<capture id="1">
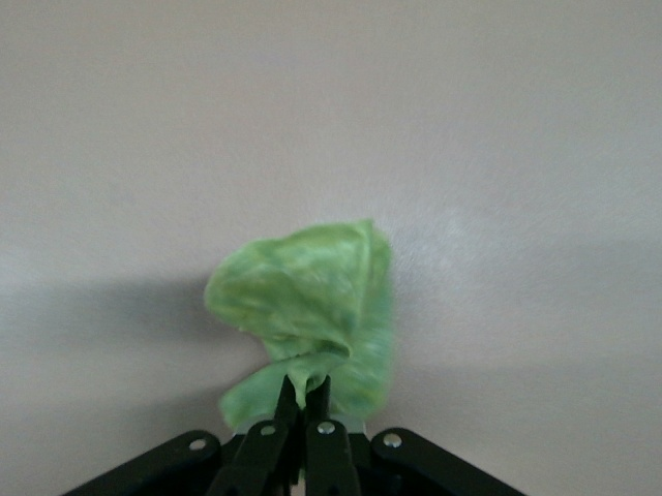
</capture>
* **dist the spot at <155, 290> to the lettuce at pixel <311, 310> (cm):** 8
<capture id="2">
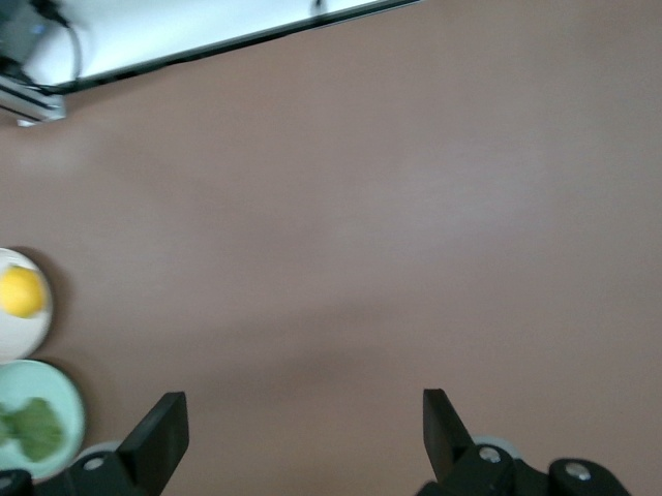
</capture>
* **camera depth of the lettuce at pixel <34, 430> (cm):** 69
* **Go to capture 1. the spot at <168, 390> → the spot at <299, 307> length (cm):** 7
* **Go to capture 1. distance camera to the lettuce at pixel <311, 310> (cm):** 18
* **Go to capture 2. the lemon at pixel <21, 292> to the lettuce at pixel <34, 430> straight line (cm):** 24
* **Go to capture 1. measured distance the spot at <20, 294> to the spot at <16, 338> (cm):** 2
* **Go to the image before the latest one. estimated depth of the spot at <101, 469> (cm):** 18
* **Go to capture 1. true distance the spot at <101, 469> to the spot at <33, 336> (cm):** 7
